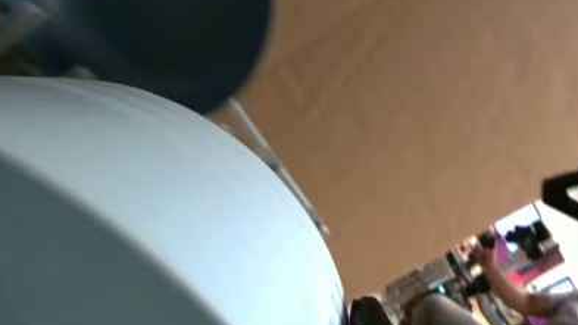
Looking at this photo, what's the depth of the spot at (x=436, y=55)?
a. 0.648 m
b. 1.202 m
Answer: a.
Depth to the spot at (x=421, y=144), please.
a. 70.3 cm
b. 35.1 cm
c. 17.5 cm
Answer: a.
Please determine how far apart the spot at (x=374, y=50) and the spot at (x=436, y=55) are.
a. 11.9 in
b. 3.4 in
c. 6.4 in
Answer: b.
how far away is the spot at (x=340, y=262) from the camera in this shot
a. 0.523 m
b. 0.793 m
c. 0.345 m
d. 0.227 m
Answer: b.
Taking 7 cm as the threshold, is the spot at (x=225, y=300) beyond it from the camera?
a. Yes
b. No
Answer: b.
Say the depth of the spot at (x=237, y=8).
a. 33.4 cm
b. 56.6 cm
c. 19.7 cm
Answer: a.
